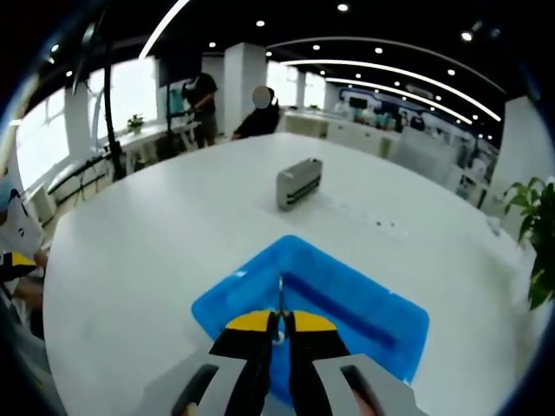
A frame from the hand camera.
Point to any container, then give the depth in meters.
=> (355, 316), 0.16 m
